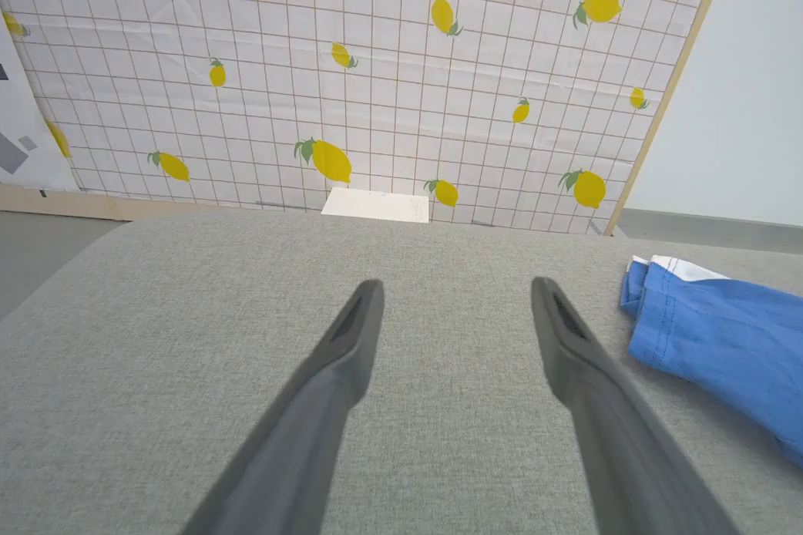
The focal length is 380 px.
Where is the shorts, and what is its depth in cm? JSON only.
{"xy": [781, 362], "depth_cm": 20.1}
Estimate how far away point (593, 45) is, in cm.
68.8
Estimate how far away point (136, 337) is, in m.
0.216
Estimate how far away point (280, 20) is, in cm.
64.1
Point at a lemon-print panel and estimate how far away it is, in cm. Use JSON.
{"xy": [334, 99], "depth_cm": 72.4}
